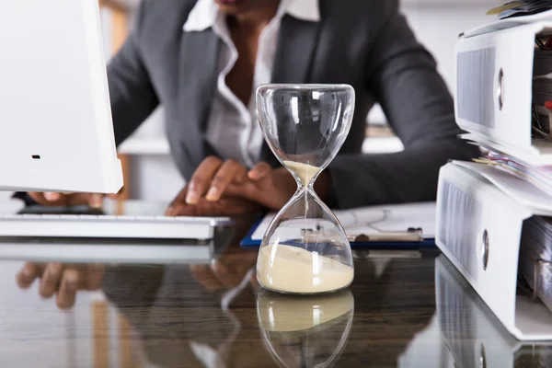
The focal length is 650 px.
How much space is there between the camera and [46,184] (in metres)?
0.67

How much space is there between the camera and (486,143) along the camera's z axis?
24.7 inches

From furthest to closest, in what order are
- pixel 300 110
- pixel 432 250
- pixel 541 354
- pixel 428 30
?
pixel 428 30 > pixel 432 250 > pixel 300 110 > pixel 541 354

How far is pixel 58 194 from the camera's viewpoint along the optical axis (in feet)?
3.61

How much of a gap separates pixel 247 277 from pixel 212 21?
109cm

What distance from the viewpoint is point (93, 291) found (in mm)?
612

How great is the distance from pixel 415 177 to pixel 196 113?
70 centimetres

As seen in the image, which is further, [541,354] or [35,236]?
[35,236]

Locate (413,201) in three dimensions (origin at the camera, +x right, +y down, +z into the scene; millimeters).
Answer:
(243, 30, 1145)

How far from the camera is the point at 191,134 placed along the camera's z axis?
1.70 meters

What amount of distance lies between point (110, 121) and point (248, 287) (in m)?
0.21

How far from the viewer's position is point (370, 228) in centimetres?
87

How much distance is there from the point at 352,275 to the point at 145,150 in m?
2.66

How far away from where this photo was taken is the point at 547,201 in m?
0.46

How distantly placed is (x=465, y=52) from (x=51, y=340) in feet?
1.63

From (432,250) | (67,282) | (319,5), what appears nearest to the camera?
(67,282)

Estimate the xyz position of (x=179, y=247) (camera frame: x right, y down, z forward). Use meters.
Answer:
(-0.12, 0.08, 0.81)

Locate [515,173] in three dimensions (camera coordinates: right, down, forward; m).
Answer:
(0.22, -0.01, 0.58)

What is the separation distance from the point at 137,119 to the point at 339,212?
1040 mm

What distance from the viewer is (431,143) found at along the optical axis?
1.32 m

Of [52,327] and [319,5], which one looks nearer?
[52,327]

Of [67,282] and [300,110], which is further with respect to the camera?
[67,282]

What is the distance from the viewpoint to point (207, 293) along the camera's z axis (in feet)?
1.98
